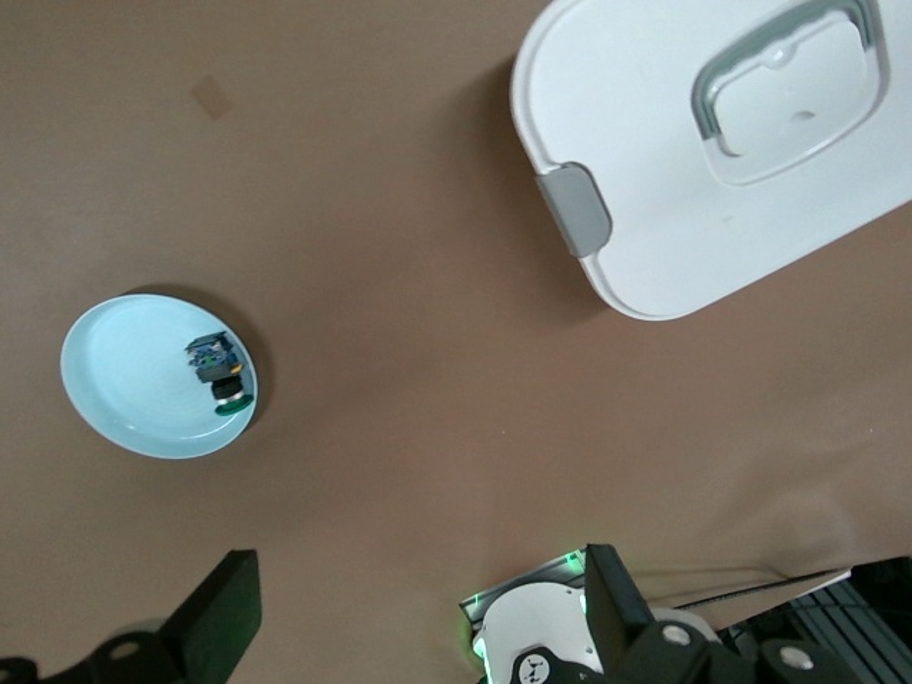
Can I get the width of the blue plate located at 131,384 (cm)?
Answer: 18.4
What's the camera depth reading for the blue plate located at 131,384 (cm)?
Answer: 56.4
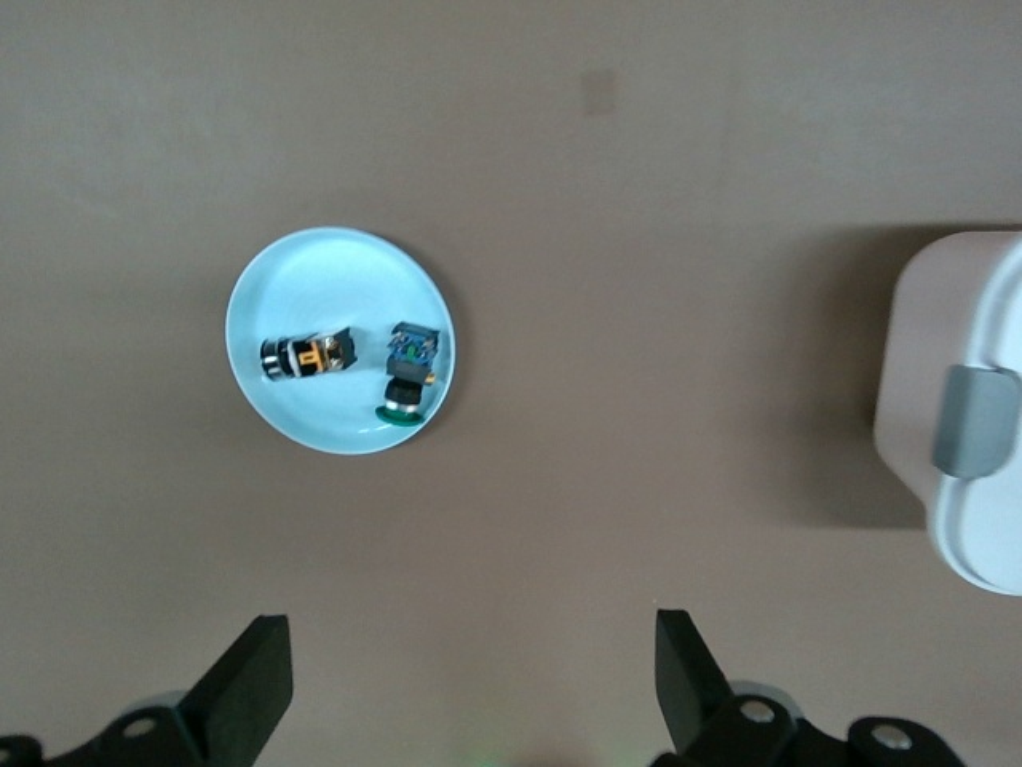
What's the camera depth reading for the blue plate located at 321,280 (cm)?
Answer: 49.4
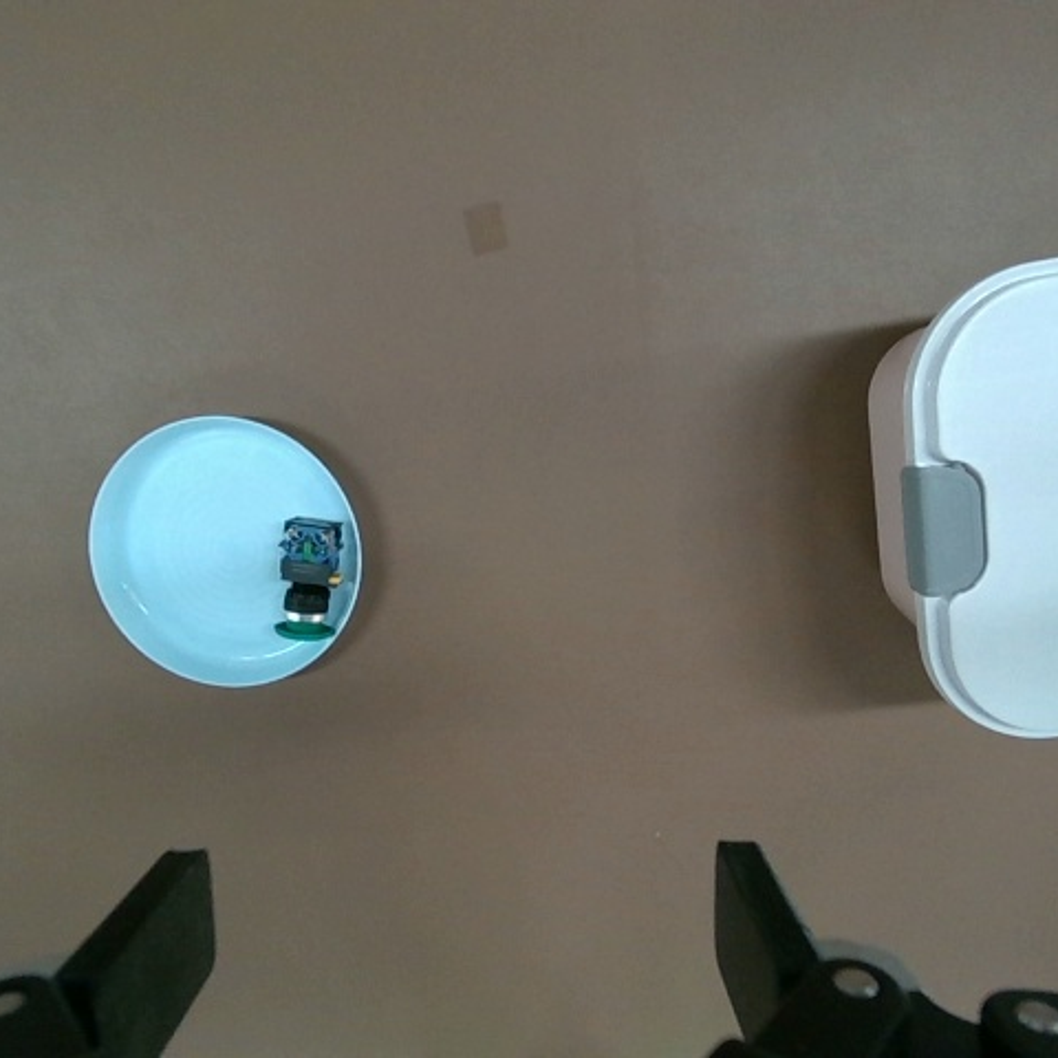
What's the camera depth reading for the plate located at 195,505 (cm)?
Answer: 58.0
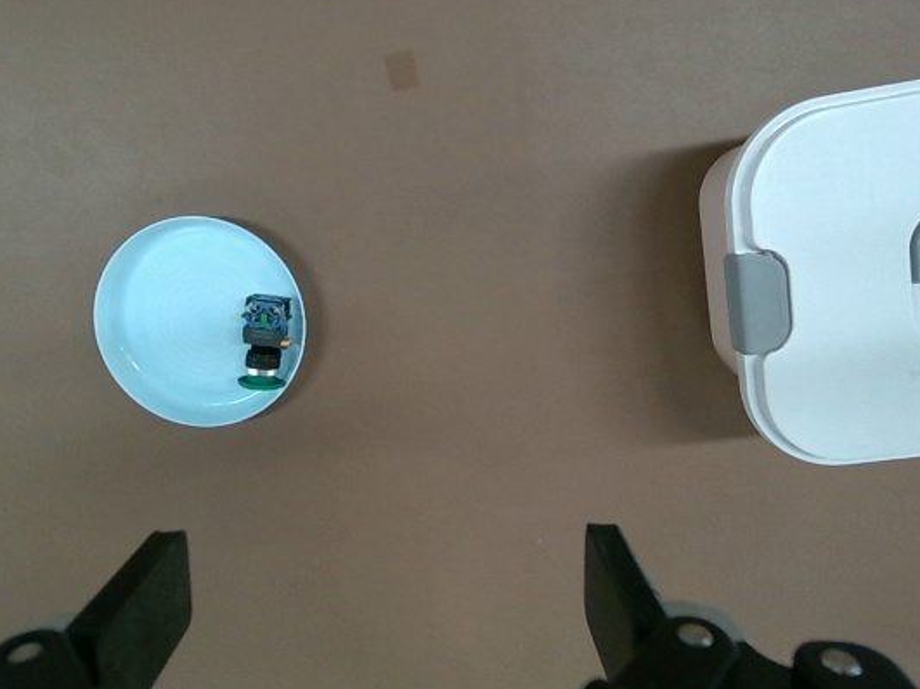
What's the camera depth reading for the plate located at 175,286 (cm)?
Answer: 58.6
